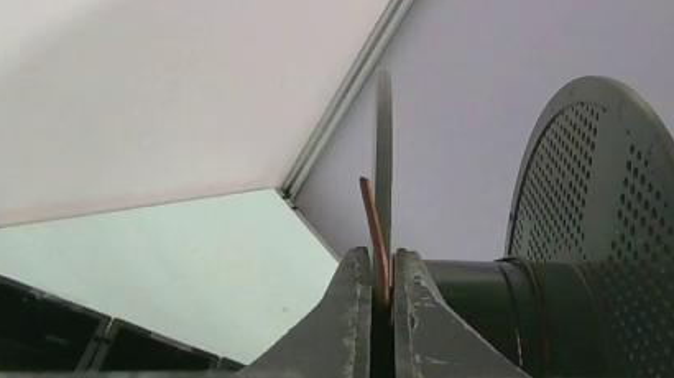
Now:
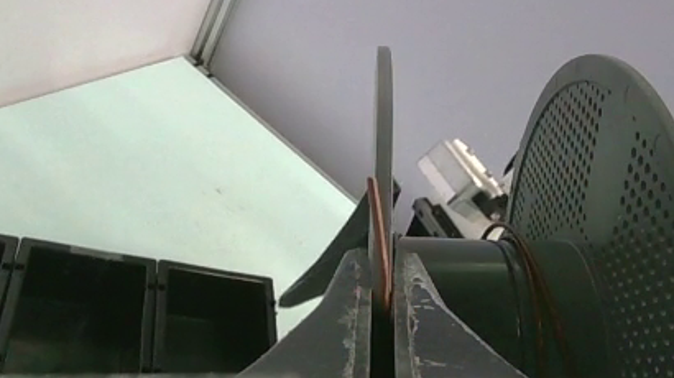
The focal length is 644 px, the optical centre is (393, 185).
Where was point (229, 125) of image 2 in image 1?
[303, 252]
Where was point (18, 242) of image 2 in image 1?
[110, 321]
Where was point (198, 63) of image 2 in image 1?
[286, 196]
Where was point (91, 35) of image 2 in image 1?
[201, 160]
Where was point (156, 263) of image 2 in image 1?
[219, 359]
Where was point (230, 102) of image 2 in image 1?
[308, 232]
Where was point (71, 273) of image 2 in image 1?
[146, 356]
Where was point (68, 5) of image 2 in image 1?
[188, 134]
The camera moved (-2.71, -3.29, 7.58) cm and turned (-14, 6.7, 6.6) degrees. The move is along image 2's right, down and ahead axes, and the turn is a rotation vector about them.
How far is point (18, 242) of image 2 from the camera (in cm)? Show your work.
Match in image 1: (110, 321)
Lens distortion: small
Corrected for the turn = (110, 321) rotated by (14, -6.7, -6.6) degrees = (34, 202)
Shift in y = 202 - 242 = -40 px
Pixels from centre = 202 - 185 = 17 px
Depth = (focal length * move down - pixels from centre * move ahead) / shift = (644 * (-3.29) - 17 * 7.58) / (-40) = (-2118.76 - 128.86) / (-40) = -2247.62 / (-40) = 56.2 cm
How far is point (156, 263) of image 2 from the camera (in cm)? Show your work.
Match in image 1: (219, 359)
Lens distortion: small
Corrected for the turn = (219, 359) rotated by (14, -6.7, -6.6) degrees = (156, 224)
Shift in y = 224 - 263 = -39 px
Pixels from centre = 224 - 185 = 39 px
Depth = (focal length * move down - pixels from centre * move ahead) / shift = (644 * (-3.29) - 39 * 7.58) / (-39) = (-2118.76 - 295.62) / (-39) = -2414.38 / (-39) = 61.9 cm
